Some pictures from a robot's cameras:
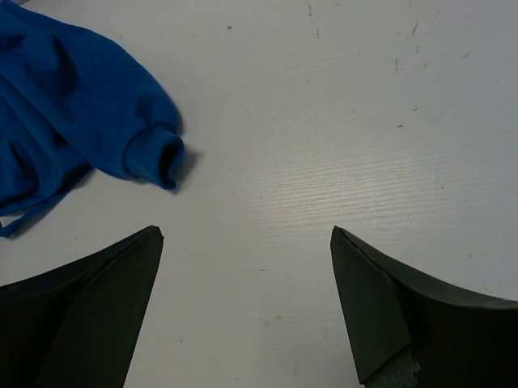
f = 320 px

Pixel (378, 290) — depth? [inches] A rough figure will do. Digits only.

4

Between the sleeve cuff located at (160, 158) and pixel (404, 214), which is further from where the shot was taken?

sleeve cuff located at (160, 158)

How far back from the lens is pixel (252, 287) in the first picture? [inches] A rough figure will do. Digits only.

14

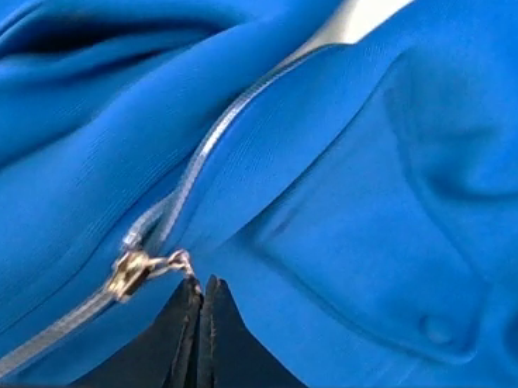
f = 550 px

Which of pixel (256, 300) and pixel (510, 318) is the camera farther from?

pixel (510, 318)

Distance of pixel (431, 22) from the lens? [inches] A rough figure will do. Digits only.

9

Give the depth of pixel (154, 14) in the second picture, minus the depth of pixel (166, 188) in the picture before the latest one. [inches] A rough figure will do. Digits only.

-7

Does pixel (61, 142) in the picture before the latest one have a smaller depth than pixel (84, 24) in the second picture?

No.

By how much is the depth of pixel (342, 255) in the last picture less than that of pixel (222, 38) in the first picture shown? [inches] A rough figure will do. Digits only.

7

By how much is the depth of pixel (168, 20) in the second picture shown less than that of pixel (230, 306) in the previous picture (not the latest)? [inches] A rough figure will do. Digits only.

5

